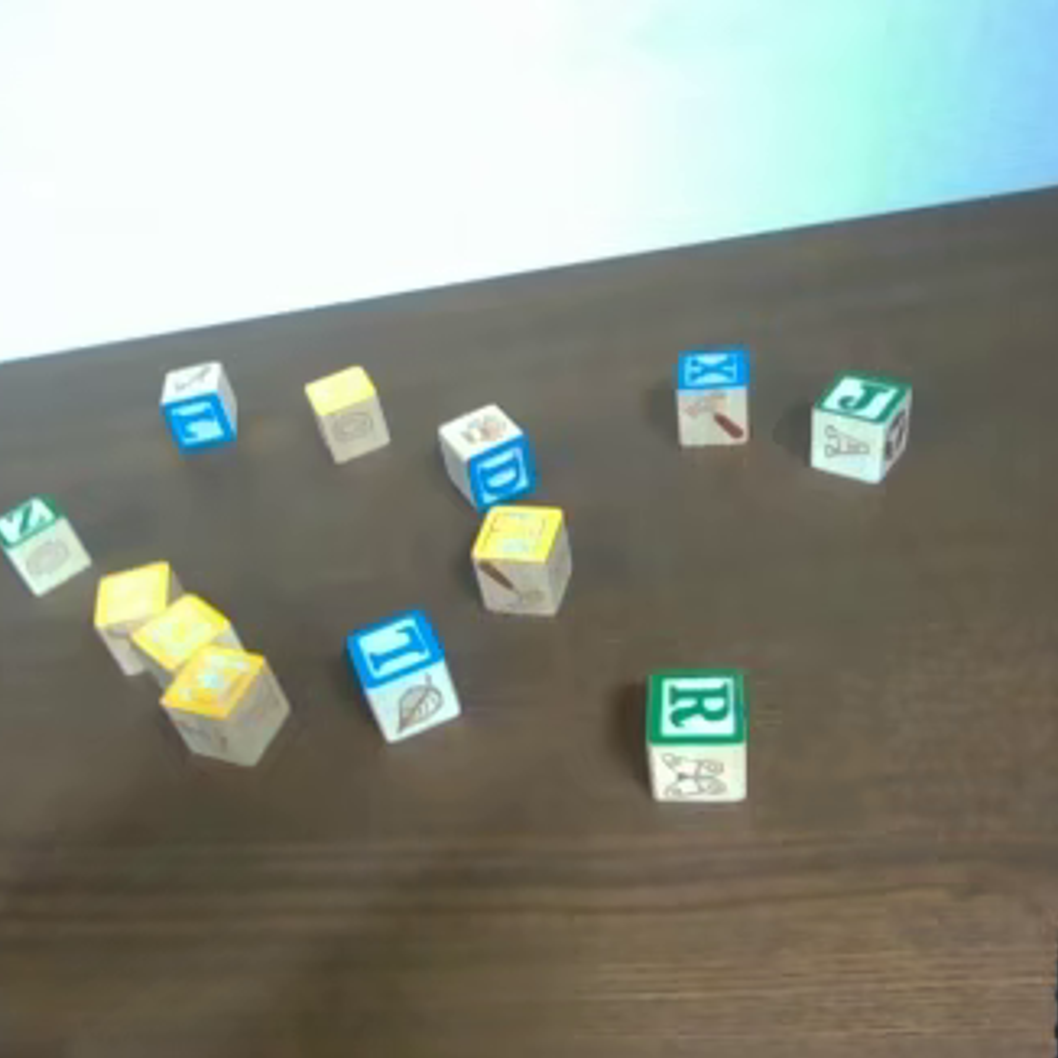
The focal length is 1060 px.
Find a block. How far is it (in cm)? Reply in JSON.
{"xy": [699, 696], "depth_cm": 33.8}
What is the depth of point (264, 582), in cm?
47.1
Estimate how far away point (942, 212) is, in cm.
58.2
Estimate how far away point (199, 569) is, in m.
0.486
